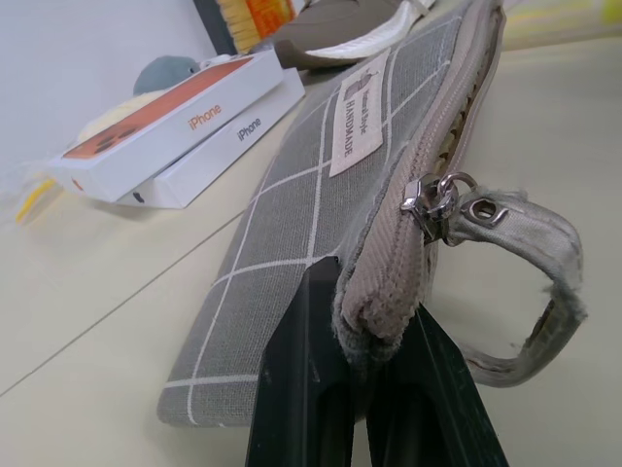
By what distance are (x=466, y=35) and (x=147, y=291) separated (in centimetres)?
18.1

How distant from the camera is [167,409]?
123 millimetres

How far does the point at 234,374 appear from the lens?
0.108m

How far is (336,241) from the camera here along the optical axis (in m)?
0.115

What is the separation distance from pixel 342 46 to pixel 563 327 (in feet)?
1.146

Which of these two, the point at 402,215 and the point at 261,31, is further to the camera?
the point at 261,31

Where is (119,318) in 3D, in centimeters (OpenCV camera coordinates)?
(-9.5, 4.2, 19.0)

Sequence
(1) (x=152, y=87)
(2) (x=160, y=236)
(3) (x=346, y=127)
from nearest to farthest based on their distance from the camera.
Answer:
(3) (x=346, y=127), (2) (x=160, y=236), (1) (x=152, y=87)

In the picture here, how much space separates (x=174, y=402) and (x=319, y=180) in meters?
0.087

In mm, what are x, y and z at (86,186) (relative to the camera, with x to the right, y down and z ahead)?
(-153, -33, 260)

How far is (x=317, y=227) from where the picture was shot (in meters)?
0.123

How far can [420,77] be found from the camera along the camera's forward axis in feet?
0.395

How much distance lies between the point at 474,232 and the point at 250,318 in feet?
0.252

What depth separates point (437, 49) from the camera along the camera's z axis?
12.1cm

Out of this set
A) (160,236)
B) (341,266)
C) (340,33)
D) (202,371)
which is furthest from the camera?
(340,33)

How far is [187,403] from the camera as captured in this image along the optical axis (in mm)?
115

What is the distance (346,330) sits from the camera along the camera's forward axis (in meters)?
0.061

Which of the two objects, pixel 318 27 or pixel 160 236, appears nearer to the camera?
pixel 160 236

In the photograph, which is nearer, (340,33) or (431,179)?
(431,179)

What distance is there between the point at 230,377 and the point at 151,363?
0.216 feet

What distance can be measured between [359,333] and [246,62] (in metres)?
0.301

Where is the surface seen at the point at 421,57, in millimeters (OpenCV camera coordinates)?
(36, -58, 126)

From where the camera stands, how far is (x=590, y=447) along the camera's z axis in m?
0.084
